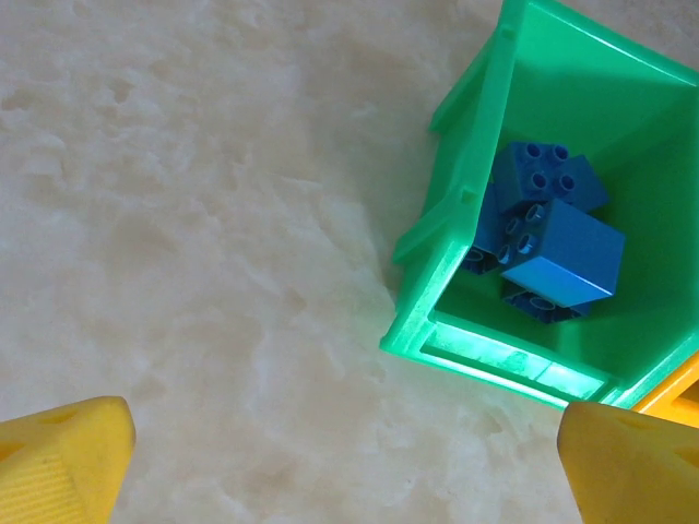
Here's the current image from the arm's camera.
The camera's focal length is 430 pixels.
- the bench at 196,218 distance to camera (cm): 22
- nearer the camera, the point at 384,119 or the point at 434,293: point at 434,293
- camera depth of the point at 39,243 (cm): 20
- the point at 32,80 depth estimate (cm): 22
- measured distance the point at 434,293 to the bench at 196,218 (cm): 12
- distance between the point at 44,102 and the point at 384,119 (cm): 18
